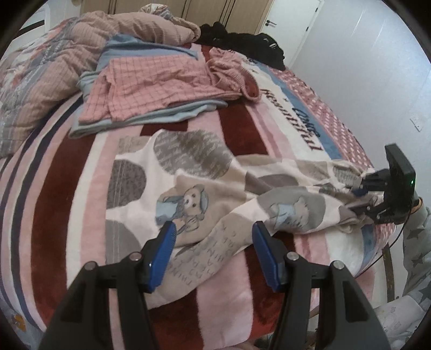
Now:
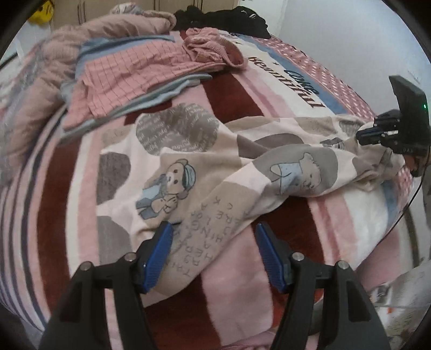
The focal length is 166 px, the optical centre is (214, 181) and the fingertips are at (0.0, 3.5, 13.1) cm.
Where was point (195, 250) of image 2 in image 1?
[200, 266]
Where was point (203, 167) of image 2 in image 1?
[215, 195]
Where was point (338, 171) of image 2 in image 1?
[325, 215]
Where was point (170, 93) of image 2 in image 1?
[188, 114]
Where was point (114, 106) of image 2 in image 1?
[134, 113]
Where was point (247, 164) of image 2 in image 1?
[252, 199]
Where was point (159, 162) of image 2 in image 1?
[174, 181]
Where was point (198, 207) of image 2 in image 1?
[210, 231]
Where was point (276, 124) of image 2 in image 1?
[279, 165]
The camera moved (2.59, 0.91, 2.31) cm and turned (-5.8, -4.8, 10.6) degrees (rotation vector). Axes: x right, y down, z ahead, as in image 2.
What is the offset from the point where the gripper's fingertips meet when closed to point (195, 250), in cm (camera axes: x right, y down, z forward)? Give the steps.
In image 1: (200, 266)
Lens distortion: significant, but it mostly cancels in the depth
Without the rotation = (200, 266) rotated by (5.8, 4.8, -10.6) degrees = (228, 246)
Disparity in x = 228 - 195 = 33 px
Pixels from centre = 228 - 214 = 14 px
Depth = (focal length * move right - pixels from centre * move ahead) / disparity = (166 * 2.59 - 14 * 2.31) / 33 = (429.94 - 32.34) / 33 = 397.6 / 33 = 12.0 cm
Right of the camera: about -1.4 cm
Down from the camera: about 5.4 cm
Offset = (right, down, depth) - fingertips = (-1.4, 5.4, 12.0) - (0.0, 3.5, 13.1) = (-1.4, 1.9, -1.1) cm
Would closing now pinch that exact spot? maybe
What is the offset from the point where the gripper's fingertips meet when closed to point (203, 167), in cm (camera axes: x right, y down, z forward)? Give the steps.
In image 1: (215, 195)
Lens distortion: small
Without the rotation = (215, 195) rotated by (5.8, 4.8, -10.6) degrees = (230, 177)
Disparity in x = 230 - 203 = 27 px
Pixels from centre = 230 - 214 = 16 px
Depth = (focal length * move right - pixels from centre * move ahead) / disparity = (166 * 2.59 - 16 * 2.31) / 27 = (429.94 - 36.96) / 27 = 392.98 / 27 = 14.6 cm
Right of the camera = (x - centre x) * depth / focal length = (203 - 214) * 14.6 / 166 = -1.0 cm
Down from the camera = (y - centre y) * depth / focal length = (167 - 181) * 14.6 / 166 = -1.2 cm
Offset = (right, down, depth) - fingertips = (-1.0, -1.2, 14.6) - (0.0, 3.5, 13.1) = (-1.0, -4.7, 1.5) cm
Would closing now pinch that exact spot? no
